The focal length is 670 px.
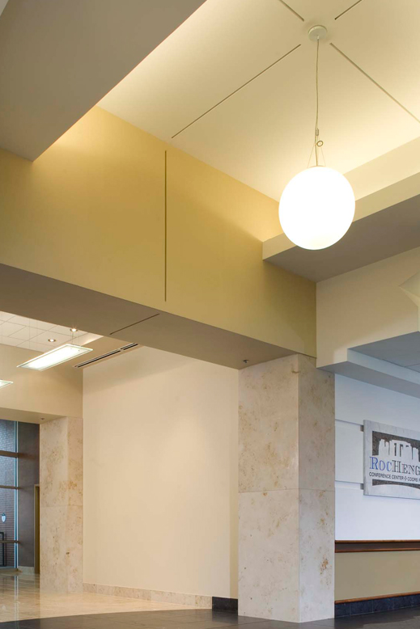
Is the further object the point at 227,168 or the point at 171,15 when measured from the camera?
the point at 227,168

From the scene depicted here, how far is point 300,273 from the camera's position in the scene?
362 inches

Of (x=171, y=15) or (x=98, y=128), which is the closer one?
(x=171, y=15)

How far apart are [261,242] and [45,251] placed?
10.9 ft

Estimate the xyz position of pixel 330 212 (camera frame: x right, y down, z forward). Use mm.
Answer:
(1065, -906, 5922)

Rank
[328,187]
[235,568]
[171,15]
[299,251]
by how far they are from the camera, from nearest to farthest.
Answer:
[171,15], [328,187], [299,251], [235,568]

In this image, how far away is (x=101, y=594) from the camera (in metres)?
12.6

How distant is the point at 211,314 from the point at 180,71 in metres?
2.75

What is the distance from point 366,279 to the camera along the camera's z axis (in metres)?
8.89

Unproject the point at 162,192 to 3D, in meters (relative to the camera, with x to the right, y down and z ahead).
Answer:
(-0.55, -1.40, 7.64)

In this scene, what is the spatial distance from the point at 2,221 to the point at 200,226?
259 centimetres

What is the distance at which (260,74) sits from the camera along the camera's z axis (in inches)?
262

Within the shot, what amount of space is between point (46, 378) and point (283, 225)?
29.2 ft

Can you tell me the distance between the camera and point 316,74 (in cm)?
661

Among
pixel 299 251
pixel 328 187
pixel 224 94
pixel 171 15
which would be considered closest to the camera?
pixel 171 15

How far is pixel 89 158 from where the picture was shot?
695 centimetres

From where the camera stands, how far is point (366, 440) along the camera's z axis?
33.1 feet

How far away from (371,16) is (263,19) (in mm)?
947

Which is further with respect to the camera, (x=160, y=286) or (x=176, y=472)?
(x=176, y=472)

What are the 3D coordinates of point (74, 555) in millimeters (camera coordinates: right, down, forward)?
(-2686, 4779, 13321)

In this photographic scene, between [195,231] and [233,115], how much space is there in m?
1.41

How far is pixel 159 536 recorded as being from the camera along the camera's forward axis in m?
11.5

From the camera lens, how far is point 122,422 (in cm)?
1296
